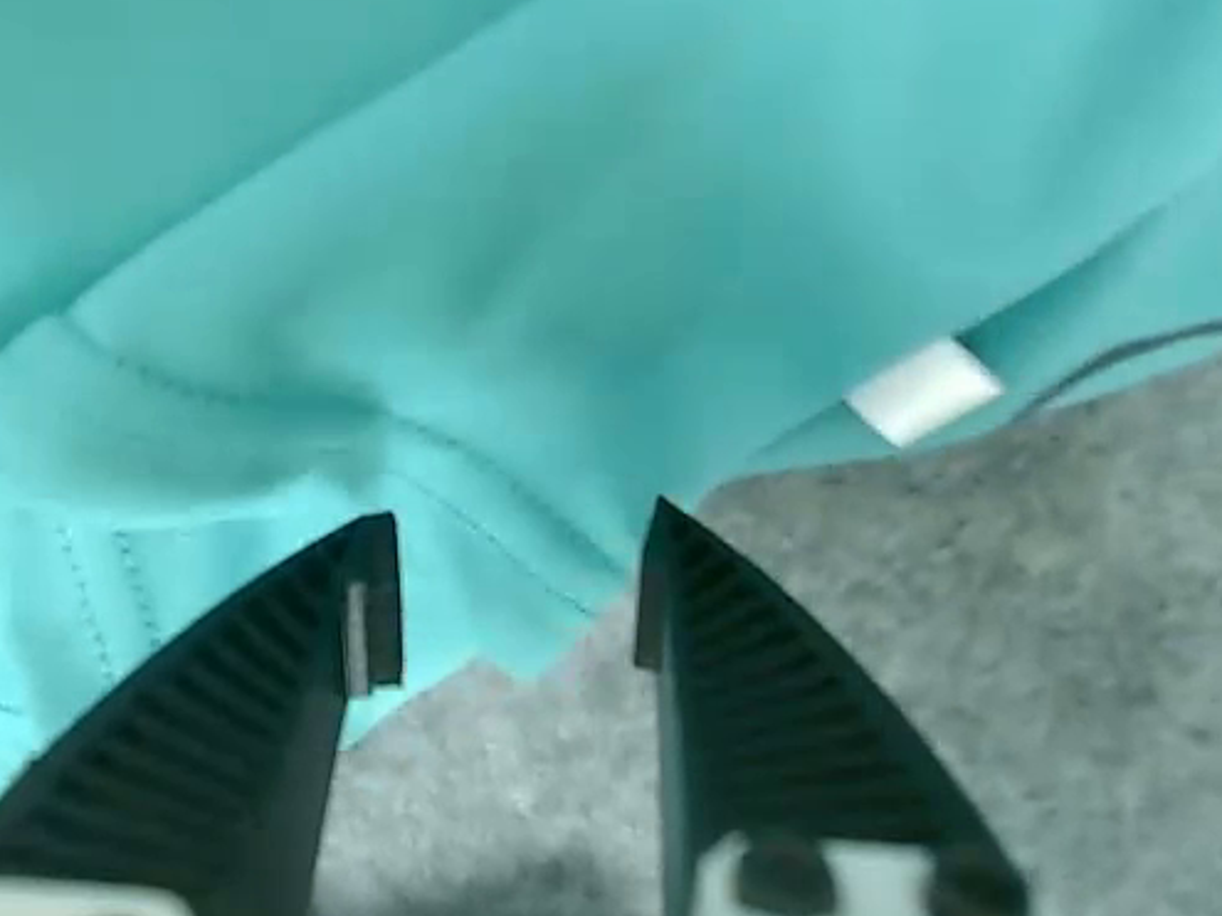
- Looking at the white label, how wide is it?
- 14 mm wide.
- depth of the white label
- 133 mm.
